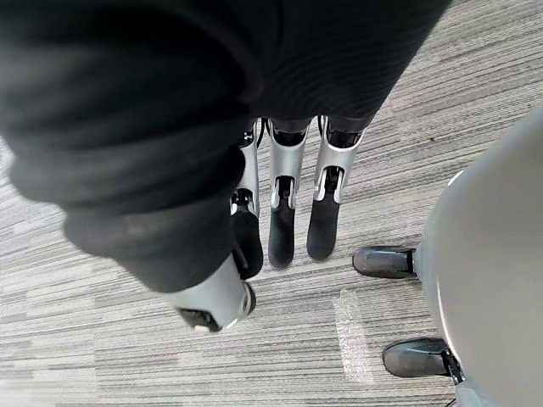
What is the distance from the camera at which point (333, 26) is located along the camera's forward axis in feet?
0.172

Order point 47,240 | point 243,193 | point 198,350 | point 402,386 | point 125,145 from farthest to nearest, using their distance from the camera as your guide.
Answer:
point 47,240 > point 198,350 > point 402,386 > point 243,193 > point 125,145

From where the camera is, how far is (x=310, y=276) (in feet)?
2.018

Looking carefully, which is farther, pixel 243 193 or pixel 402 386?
pixel 402 386

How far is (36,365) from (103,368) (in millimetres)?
343

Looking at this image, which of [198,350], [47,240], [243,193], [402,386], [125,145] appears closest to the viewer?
[125,145]

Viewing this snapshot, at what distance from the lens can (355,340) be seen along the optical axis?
22.34 inches

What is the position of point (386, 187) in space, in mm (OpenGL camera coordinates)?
(275, 60, -579)

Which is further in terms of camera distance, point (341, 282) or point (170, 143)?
point (341, 282)

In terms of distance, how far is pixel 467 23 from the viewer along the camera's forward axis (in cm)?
55.8

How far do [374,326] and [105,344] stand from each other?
800 millimetres

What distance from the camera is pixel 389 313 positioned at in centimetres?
55.1

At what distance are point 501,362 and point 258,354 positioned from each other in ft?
1.931

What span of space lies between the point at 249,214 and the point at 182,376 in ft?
2.522

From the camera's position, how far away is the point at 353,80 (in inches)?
2.73

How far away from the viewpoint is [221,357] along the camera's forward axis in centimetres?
67.0

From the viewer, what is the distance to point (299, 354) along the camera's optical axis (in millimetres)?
603

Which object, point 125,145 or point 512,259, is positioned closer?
point 125,145

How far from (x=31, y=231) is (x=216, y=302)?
4.292 ft

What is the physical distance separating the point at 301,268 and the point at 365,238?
0.163 m

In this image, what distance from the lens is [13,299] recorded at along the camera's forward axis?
1.003m

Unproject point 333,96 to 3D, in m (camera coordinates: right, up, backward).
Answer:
(0.020, 0.034, -0.075)

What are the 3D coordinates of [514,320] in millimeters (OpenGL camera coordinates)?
(122, -52, -123)
